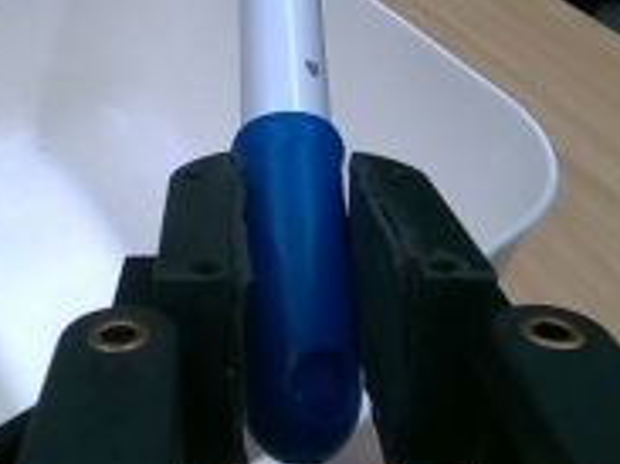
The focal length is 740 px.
For my depth test, please say which of pixel [567, 76] and the blue-capped white marker at [286, 116] is the farther object.
Answer: pixel [567, 76]
When you look at this photo, can you tell me which of the two, pixel [557, 35] or pixel [306, 272], is positioned farther away from the camera that took it?
Answer: Pixel [557, 35], it's more distant.
Give me the range from the camera to pixel [445, 11].
Answer: Somewhere near 0.519 m.
Is pixel [415, 79] nearer the camera than pixel [1, 127], or is it the reverse?
Answer: Pixel [415, 79] is closest.
Report the depth value at pixel [293, 221].
Answer: About 0.106 m.
I'm wondering how far the blue-capped white marker at [286, 116] is from pixel [415, 79].
Answer: roughly 0.121 m
If I drew a straight line from pixel [1, 127] to pixel [445, 11], how long would it be?
Answer: Looks like 0.317 m.
